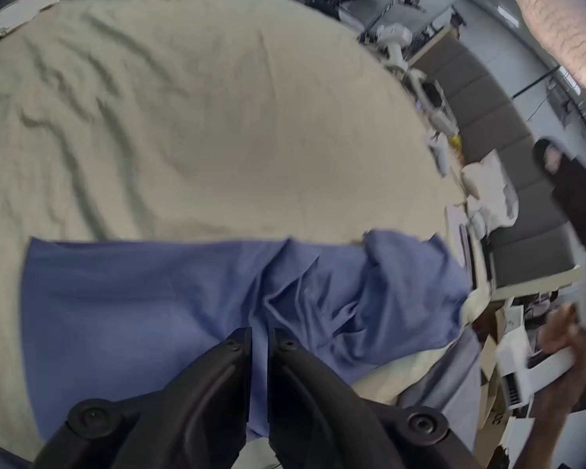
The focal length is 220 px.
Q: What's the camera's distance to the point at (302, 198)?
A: 20.5 cm
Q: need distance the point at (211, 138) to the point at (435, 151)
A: 56.0 cm
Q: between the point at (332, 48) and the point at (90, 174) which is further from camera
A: the point at (332, 48)
